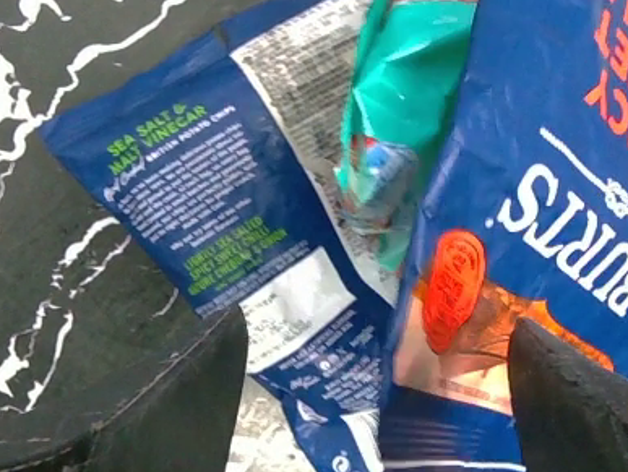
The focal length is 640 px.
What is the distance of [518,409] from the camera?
131 mm

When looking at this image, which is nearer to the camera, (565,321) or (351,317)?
(565,321)

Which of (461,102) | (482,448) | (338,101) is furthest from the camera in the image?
(338,101)

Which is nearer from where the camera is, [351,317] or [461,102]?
[461,102]

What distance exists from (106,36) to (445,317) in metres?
0.17

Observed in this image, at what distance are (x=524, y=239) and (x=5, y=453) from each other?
0.415 ft

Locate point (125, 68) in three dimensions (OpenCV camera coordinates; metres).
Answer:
(-0.070, -0.062, 0.247)

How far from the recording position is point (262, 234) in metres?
0.23

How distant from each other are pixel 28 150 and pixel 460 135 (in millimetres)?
174

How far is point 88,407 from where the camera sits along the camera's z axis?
9.1cm

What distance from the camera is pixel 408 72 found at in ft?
0.55

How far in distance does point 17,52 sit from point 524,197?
0.19 metres

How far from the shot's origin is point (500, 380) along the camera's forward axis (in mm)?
178

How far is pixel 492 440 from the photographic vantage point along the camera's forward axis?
0.18m

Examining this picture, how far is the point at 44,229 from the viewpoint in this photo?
9.82 inches

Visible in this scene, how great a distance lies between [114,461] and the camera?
81 mm

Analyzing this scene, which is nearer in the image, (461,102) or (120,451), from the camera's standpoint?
(120,451)

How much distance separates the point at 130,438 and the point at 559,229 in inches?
4.79

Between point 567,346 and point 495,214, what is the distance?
0.148 feet

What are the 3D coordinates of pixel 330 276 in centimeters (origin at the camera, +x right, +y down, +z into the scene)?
(0.6, 1.5, 23.2)

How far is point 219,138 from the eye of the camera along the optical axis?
0.726ft

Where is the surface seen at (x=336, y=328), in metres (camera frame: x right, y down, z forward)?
(0.009, 0.033, 0.229)

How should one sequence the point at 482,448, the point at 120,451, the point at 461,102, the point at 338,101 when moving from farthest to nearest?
the point at 338,101, the point at 482,448, the point at 461,102, the point at 120,451
